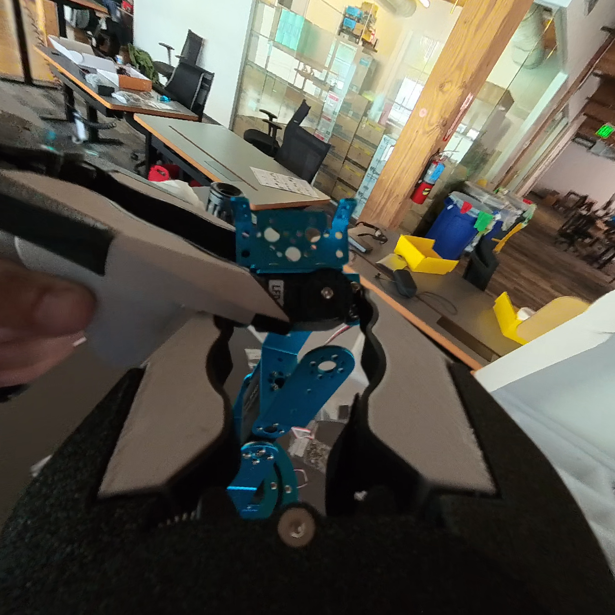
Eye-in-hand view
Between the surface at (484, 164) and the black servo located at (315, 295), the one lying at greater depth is the surface at (484, 164).
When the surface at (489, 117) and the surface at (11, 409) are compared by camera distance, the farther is the surface at (489, 117).
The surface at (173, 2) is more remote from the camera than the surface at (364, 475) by 517 cm.
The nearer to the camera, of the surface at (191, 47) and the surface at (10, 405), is the surface at (10, 405).
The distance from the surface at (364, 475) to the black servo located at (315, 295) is 7 cm.
